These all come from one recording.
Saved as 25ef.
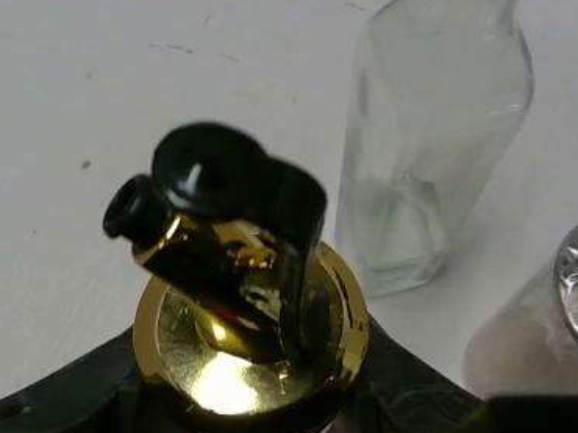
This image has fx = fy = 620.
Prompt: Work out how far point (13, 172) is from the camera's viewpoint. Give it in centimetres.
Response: 40.7

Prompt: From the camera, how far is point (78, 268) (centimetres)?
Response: 37.8

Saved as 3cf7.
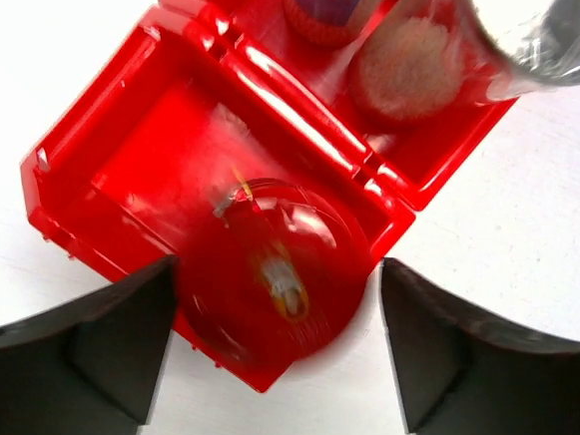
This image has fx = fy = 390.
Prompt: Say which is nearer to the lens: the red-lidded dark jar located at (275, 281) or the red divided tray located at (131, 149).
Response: red-lidded dark jar

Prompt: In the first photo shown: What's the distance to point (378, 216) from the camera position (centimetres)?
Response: 28.9

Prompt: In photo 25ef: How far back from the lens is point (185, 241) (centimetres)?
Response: 7.7

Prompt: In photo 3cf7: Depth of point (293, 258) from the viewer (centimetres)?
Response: 13.6

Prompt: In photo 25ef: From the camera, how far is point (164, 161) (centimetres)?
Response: 7.5

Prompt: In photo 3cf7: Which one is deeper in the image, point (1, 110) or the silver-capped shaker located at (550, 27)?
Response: point (1, 110)

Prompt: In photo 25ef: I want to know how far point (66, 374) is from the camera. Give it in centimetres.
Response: 8.9

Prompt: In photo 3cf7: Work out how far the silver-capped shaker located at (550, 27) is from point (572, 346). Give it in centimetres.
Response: 9.3

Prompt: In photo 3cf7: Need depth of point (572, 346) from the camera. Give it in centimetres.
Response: 6.6

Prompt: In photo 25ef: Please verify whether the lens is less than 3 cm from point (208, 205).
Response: No

